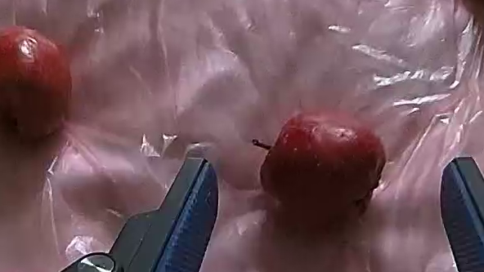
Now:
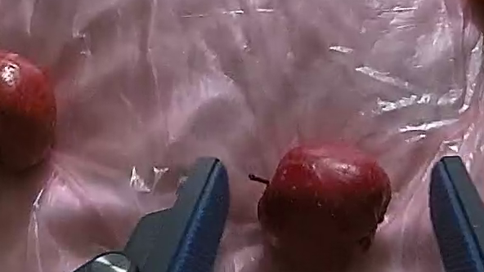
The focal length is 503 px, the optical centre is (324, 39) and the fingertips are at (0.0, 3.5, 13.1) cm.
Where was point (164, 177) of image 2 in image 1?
[173, 144]
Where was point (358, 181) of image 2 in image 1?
[354, 144]
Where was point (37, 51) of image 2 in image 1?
[52, 30]
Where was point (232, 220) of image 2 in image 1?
[234, 190]
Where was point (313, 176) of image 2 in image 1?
[313, 139]
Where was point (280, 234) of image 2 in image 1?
[282, 197]
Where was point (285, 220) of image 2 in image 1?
[287, 184]
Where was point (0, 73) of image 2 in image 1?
[19, 47]
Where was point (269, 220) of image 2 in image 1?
[272, 184]
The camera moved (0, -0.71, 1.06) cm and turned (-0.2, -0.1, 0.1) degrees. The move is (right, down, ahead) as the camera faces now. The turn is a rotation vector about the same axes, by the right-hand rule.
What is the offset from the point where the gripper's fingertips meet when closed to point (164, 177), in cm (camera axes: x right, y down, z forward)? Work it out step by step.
Same point in image 1: (173, 144)
Lens distortion: too large to triangulate
Estimated depth ≈ 12.5 cm
Right of the camera ≈ -4.2 cm
Down from the camera ≈ 3.7 cm
From the fingertips = (right, down, depth) − fingertips = (-4.2, 3.7, 12.5) − (0.0, 3.5, 13.1) = (-4.2, 0.2, -0.6) cm
If I closed now, would that point be between the fingertips? maybe
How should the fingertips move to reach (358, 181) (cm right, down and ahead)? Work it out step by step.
Same point in image 1: (354, 144)
Lens distortion: small
With the camera's turn undone = (354, 144) rotated by (0.2, 0.1, -0.1) degrees = (355, 142)
Disparity in y = 142 − 181 = -39 px
Pixels from centre = 142 − 39 = 103 px
Depth = (focal length × move down − pixels from centre × move ahead) ÷ disparity = (503 × (-0.71) − 103 × 1.06) ÷ (-39) = (-357.13 − 109.18) ÷ (-39) = -466.31 ÷ (-39) = 12.0 cm
Right of the camera = (x − centre x) × depth ÷ focal length = (358 − 324) × 12.0 ÷ 503 = 0.8 cm
Down from the camera = (y − centre y) × depth ÷ focal length = (181 − 39) × 12.0 ÷ 503 = 3.4 cm
From the fingertips = (right, down, depth) − fingertips = (0.8, 3.4, 12.0) − (0.0, 3.5, 13.1) = (0.8, -0.1, -1.1) cm
If I closed now, would that point be between the fingertips? yes
